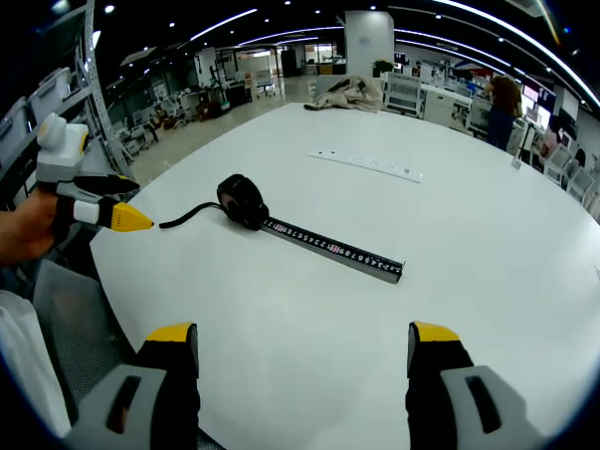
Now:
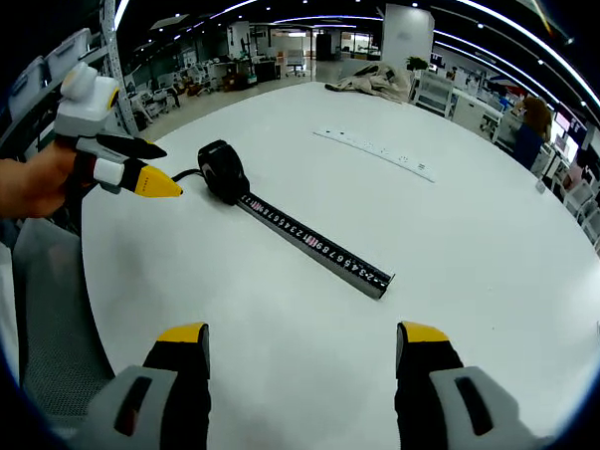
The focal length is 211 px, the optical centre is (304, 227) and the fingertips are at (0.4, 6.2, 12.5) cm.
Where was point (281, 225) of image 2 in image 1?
[305, 240]
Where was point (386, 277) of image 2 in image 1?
[399, 264]
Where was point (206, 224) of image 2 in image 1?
[235, 250]
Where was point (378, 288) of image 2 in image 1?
[395, 274]
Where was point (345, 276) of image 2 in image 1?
[367, 270]
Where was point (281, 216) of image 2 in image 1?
[304, 233]
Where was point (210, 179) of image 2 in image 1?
[232, 210]
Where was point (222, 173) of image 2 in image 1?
[244, 203]
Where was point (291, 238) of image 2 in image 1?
[316, 249]
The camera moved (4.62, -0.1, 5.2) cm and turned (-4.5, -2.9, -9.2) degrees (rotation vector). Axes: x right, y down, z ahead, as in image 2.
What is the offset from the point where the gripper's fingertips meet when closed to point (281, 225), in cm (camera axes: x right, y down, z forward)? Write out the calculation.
In image 1: (305, 240)
Lens distortion: small
Corrected for the turn = (305, 240) rotated by (4.5, 2.9, 9.2) degrees = (315, 224)
Parallax in x = 315 - 281 = 34 px
Pixels from centre = 315 - 304 = 11 px
Depth = (focal length * move right - pixels from centre * move ahead) / parallax = (211 * 4.62 - 11 * 5.2) / 34 = (974.82 - 57.2) / 34 = 917.62 / 34 = 27.0 cm
Right of the camera = (x - centre x) * depth / focal length = (281 - 304) * 27.0 / 211 = -2.9 cm
Down from the camera = (y - centre y) * depth / focal length = (225 - 227) * 27.0 / 211 = -0.3 cm
Offset = (right, down, depth) - fingertips = (-2.9, -0.3, 27.0) - (0.4, 6.2, 12.5) = (-3.3, -6.5, 14.5) cm
Between the fingers? no
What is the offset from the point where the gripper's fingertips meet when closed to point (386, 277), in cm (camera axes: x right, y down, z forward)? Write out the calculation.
In image 1: (399, 264)
Lens distortion: too large to triangulate
Estimated depth ~ 20.9 cm
Right of the camera ~ 8.8 cm
Down from the camera ~ 5.4 cm
Offset = (right, down, depth) - fingertips = (8.8, 5.4, 20.9) - (0.4, 6.2, 12.5) = (8.4, -0.8, 8.4) cm
Between the fingers? no
